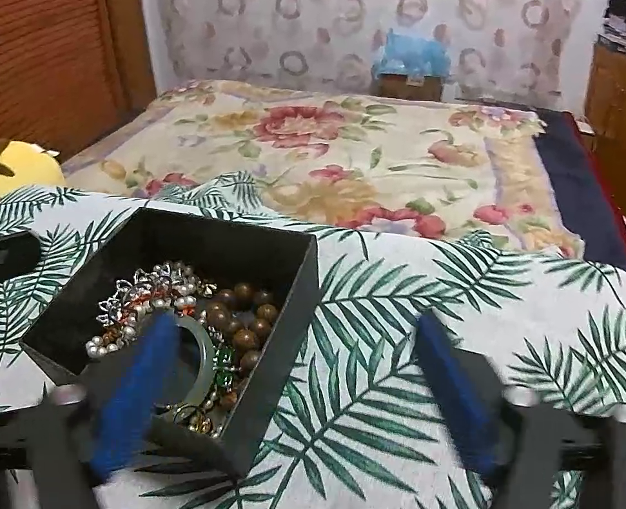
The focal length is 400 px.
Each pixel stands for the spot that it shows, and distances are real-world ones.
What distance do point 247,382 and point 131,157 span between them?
980 millimetres

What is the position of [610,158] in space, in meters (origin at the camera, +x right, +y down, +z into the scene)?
(1.407, -0.404, 1.445)

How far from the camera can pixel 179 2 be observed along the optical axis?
182.1 cm

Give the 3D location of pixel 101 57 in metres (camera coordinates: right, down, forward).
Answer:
(-0.712, -0.650, 1.079)

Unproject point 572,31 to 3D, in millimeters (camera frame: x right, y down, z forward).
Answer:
(1344, -1076, 1457)

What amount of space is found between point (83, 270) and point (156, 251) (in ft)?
0.21

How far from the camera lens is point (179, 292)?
0.24 meters

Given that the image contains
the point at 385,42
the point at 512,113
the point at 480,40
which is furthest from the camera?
the point at 385,42

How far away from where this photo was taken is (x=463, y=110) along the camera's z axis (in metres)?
1.19

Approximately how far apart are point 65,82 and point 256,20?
4.027ft

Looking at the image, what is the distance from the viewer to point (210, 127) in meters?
1.15

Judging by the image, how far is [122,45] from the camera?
116.8cm

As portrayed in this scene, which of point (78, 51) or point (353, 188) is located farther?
point (78, 51)

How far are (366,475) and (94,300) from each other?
185 mm

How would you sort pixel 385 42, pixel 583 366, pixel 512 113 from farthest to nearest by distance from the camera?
pixel 385 42
pixel 512 113
pixel 583 366

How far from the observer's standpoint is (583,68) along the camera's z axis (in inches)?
61.25

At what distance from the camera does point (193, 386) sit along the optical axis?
213 millimetres

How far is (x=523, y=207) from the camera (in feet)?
2.62

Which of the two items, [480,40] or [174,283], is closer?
[174,283]

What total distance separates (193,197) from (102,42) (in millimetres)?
835

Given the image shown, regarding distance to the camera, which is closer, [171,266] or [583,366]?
[583,366]

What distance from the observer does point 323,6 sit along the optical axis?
1.72m

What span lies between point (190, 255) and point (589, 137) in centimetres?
208.9
